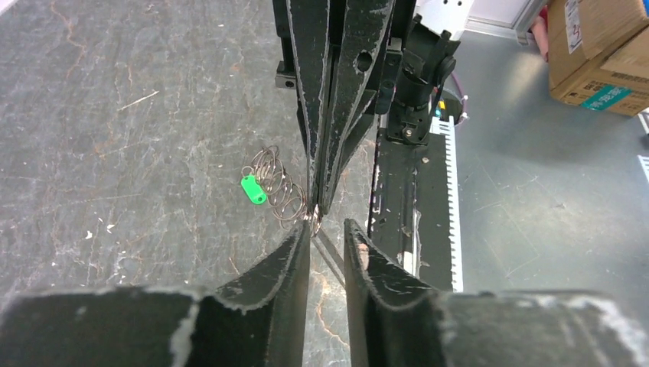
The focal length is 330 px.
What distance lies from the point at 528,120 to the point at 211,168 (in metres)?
0.555

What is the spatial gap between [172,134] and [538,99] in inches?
25.97

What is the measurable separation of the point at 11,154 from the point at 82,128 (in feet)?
0.298

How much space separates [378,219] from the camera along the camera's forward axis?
466 millimetres

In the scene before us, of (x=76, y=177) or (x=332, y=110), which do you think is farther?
(x=76, y=177)

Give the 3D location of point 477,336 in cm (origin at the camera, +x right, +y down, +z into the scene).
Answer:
(1.4, 1.4, 3.1)

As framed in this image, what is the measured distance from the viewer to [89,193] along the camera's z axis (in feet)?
1.442

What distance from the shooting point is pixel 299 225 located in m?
0.138

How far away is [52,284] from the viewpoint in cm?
37.8

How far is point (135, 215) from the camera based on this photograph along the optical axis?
0.431 metres

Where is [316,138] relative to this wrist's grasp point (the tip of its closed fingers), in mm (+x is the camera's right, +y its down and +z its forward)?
(-5, -42, 19)

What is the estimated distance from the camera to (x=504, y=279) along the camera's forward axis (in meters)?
0.439

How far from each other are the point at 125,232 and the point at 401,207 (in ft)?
1.213

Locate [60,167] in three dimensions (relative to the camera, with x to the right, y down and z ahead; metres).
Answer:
(-0.374, -0.023, 0.454)

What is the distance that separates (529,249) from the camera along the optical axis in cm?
46.5

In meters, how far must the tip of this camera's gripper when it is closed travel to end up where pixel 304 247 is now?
0.034

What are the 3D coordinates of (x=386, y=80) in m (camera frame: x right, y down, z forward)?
(0.034, -0.062, 0.197)

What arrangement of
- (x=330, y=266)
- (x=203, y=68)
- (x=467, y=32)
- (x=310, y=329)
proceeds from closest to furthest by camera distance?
(x=310, y=329), (x=330, y=266), (x=203, y=68), (x=467, y=32)

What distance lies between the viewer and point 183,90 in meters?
0.549

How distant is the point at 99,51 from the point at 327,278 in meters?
0.557

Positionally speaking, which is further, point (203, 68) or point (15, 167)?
point (203, 68)

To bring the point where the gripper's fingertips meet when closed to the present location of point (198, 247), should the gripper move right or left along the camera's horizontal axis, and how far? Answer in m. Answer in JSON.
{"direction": "left", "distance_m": 0.165}

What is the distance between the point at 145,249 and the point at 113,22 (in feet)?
1.552

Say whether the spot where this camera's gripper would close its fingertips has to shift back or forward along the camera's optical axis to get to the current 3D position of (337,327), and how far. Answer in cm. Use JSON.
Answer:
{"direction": "forward", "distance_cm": 24.0}

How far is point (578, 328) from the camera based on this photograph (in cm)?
3.1

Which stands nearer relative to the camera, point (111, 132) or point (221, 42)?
point (111, 132)

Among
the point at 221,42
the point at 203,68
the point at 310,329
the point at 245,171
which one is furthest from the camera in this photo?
the point at 221,42
